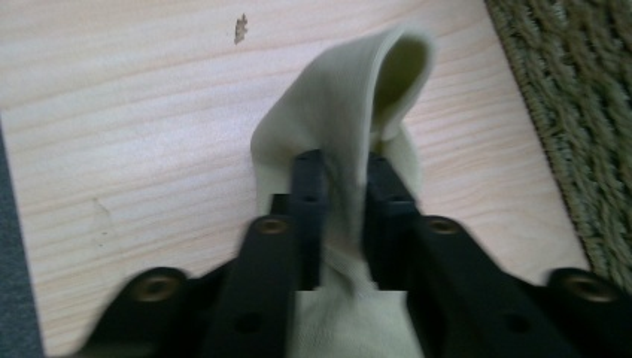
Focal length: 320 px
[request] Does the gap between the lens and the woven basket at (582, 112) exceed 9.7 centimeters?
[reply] yes
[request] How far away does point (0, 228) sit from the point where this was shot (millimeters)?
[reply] about 132 millimeters
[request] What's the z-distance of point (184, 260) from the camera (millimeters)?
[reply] about 141 millimeters
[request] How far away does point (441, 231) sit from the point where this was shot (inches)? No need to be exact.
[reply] about 3 inches
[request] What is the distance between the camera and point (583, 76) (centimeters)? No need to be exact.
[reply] about 14 centimeters
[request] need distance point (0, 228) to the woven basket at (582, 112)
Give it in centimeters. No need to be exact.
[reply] about 25 centimeters
